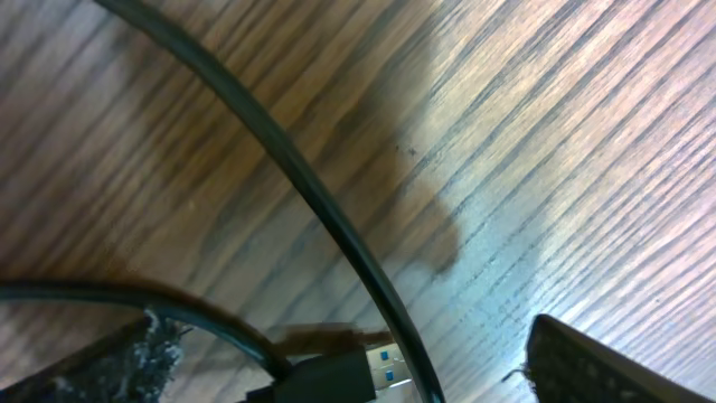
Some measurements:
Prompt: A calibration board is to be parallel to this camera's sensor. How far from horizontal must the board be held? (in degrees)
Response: 26

